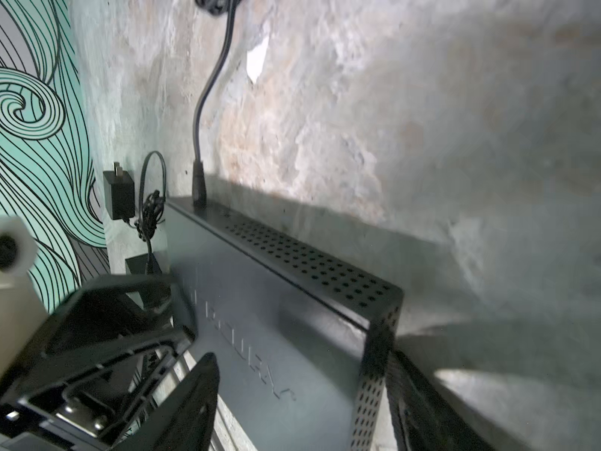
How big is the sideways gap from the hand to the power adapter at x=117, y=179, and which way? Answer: 22.2 centimeters left.
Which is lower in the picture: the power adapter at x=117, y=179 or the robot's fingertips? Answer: The robot's fingertips.
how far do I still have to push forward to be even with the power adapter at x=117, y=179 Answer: 23.9 centimeters.
